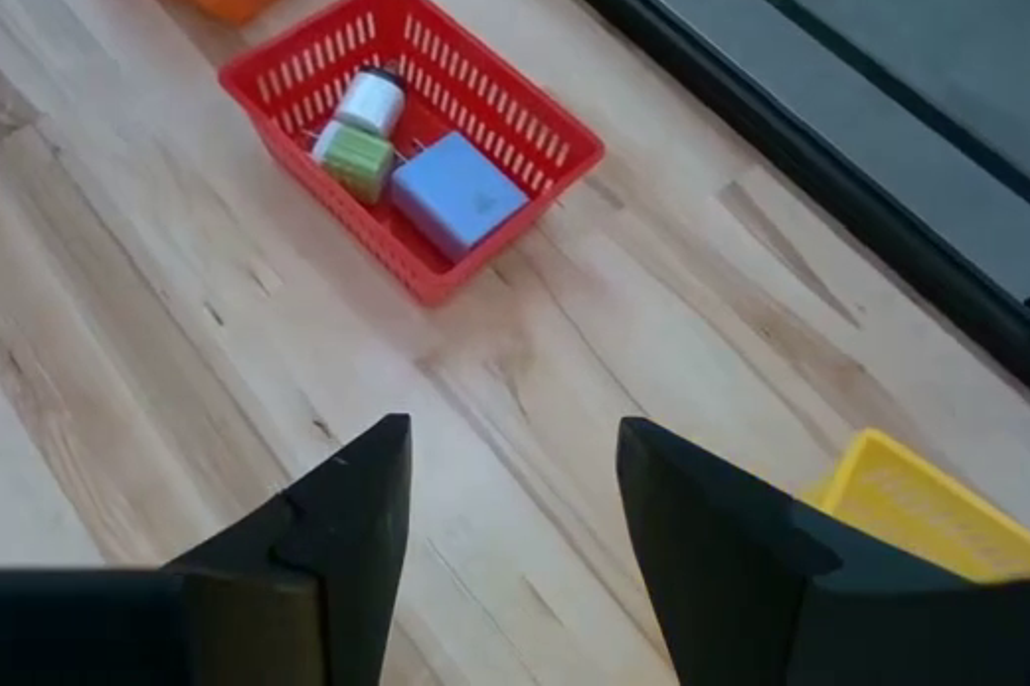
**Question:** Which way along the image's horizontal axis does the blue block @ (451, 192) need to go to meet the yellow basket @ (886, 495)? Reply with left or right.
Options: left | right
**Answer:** right

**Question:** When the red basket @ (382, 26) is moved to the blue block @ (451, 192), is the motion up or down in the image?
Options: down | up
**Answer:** down

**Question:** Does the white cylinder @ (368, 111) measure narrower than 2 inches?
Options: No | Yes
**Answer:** Yes

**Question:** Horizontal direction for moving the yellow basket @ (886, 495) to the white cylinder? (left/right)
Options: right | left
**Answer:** left

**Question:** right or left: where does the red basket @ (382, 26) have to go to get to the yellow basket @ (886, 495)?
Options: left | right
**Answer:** right

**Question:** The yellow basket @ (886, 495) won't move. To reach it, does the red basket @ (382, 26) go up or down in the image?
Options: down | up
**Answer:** down

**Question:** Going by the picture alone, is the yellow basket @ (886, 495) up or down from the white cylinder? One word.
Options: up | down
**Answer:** down

